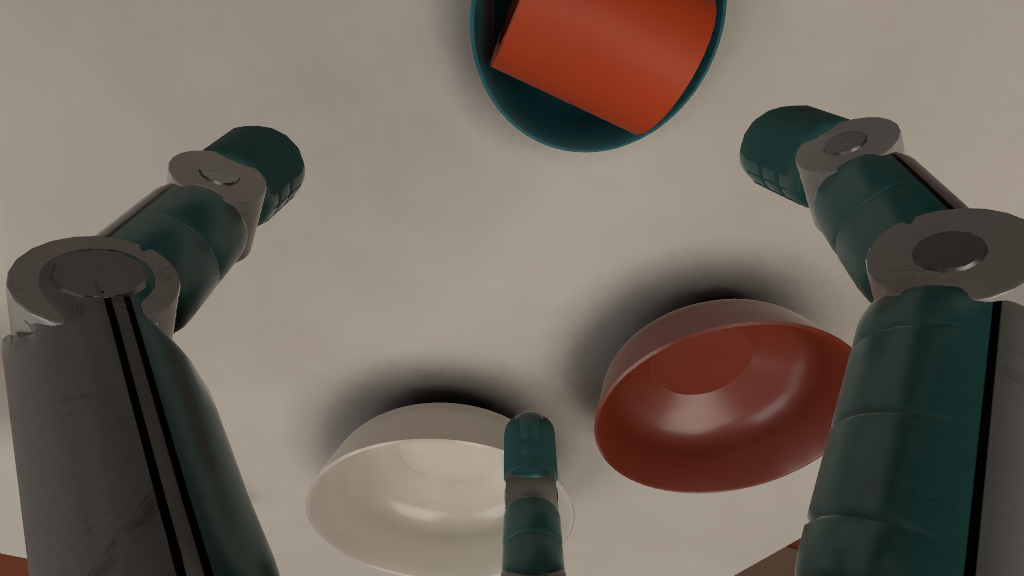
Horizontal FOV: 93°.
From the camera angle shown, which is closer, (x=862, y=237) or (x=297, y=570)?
(x=862, y=237)

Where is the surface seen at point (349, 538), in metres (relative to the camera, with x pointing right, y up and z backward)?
(-0.161, -0.248, -0.485)

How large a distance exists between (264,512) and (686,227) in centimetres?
57.6

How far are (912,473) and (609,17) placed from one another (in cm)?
19.8

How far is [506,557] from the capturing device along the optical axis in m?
0.138

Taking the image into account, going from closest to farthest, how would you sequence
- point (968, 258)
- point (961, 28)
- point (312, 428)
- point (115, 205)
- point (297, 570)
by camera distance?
point (968, 258)
point (961, 28)
point (115, 205)
point (312, 428)
point (297, 570)

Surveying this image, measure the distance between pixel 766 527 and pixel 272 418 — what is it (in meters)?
0.588

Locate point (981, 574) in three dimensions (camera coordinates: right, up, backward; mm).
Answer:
(41, -25, -42)

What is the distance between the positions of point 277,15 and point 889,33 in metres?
0.345

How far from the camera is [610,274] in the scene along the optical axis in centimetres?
37.8

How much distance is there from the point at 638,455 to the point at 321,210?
1.087 ft

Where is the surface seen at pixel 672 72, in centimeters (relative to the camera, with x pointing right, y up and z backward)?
(6.9, 9.3, -21.1)

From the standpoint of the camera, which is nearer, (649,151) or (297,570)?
(649,151)

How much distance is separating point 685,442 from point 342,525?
13.40 inches

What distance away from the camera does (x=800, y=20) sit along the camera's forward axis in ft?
0.899

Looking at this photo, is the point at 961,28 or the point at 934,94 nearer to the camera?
the point at 961,28

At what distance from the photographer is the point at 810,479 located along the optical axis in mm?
543

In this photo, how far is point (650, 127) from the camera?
0.769ft

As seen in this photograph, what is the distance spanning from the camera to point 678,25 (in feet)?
0.671

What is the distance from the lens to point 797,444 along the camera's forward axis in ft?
1.356

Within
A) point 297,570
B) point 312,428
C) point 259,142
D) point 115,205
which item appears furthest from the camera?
point 297,570

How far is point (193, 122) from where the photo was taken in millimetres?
309

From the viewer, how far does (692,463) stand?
445 millimetres
